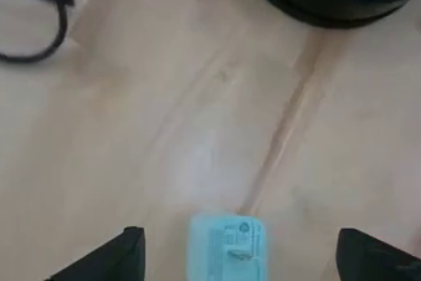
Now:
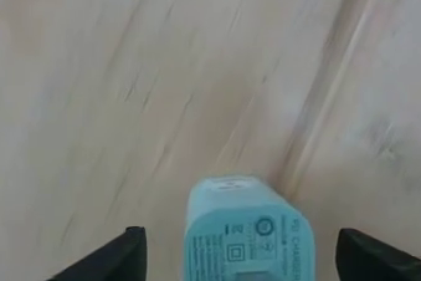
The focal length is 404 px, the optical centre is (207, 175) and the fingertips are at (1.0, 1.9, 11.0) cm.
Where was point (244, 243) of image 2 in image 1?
[233, 235]
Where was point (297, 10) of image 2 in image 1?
[256, 122]
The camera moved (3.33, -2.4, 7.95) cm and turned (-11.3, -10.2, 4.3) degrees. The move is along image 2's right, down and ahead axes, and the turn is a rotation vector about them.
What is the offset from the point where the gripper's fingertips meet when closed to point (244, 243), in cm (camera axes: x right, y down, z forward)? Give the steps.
Match in image 1: (233, 235)
Lens distortion: small
Corrected for the turn = (233, 235) rotated by (11.3, 10.2, -4.3) degrees = (308, 150)
Shift in y = 150 - 243 = -93 px
Pixels from centre = 150 - 175 = -25 px
Depth = (focal length * move down - pixels from centre * move ahead) / shift = (404 * (-2.4) - (-25) * 7.95) / (-93) = (-969.6 - (-198.75)) / (-93) = -770.85 / (-93) = 8.3 cm
Right of the camera = (x - centre x) * depth / focal length = (244 - 207) * 8.3 / 404 = 0.8 cm
Down from the camera = (y - centre y) * depth / focal length = (243 - 175) * 8.3 / 404 = 1.4 cm
From the fingertips = (right, down, depth) - fingertips = (0.8, 1.4, 8.3) - (1.0, 1.9, 11.0) = (-0.2, -0.5, -2.7) cm
Between the fingers? maybe
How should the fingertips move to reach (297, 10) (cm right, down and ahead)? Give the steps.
Match in image 1: (256, 122)
Lens distortion: small
Corrected for the turn = (256, 122) rotated by (11.3, 10.2, -4.3) degrees = (328, 27)
Shift in x = 328 - 297 = 31 px
Pixels from centre = 328 - 207 = 121 px
Depth = (focal length * move right - pixels from centre * move ahead) / shift = (404 * 3.33 - 121 * 7.95) / 31 = (1345.32 - 961.95) / 31 = 383.37 / 31 = 12.4 cm
Right of the camera = (x - centre x) * depth / focal length = (297 - 207) * 12.4 / 404 = 2.8 cm
Down from the camera = (y - centre y) * depth / focal length = (10 - 175) * 12.4 / 404 = -5.1 cm
From the fingertips = (right, down, depth) - fingertips = (2.8, -5.1, 12.4) - (1.0, 1.9, 11.0) = (1.8, -7.0, 1.4) cm
Between the fingers? no
